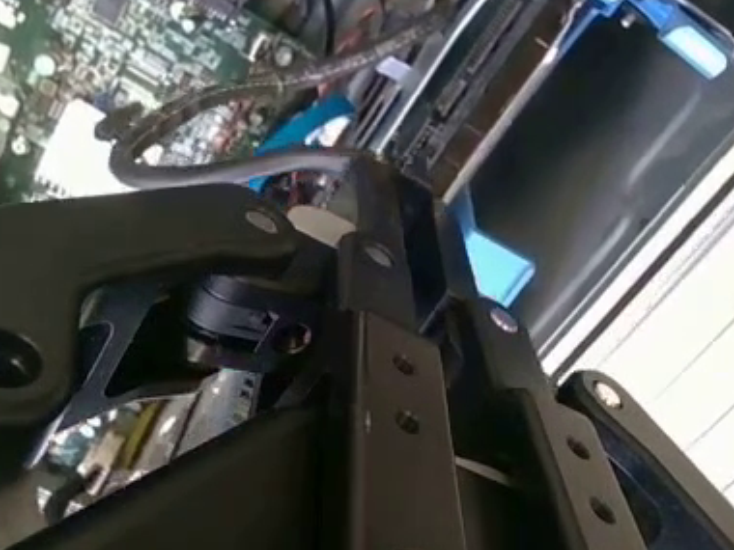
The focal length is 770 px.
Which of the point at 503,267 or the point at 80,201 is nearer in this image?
the point at 80,201

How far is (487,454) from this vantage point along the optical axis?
0.342ft

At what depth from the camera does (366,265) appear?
4.59 inches

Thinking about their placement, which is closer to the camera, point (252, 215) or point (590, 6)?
point (252, 215)

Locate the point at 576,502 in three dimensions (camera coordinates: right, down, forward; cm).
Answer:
(2.3, 2.5, 8.5)

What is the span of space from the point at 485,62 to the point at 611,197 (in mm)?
64

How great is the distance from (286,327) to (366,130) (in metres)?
0.14

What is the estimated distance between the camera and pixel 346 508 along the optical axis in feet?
0.24

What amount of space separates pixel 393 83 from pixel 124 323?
0.544ft

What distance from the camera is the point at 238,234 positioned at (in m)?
0.11

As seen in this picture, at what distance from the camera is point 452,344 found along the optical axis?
0.403 ft

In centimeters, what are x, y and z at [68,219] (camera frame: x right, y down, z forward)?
(-3.6, -0.7, 9.2)

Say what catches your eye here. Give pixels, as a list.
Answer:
- dark cable [261,80]

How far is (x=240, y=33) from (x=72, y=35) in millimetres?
72

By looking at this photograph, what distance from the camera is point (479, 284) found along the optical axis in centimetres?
21.3

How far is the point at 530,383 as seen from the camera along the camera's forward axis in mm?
112

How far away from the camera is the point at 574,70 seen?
0.31 m

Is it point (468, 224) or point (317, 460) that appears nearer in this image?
point (317, 460)
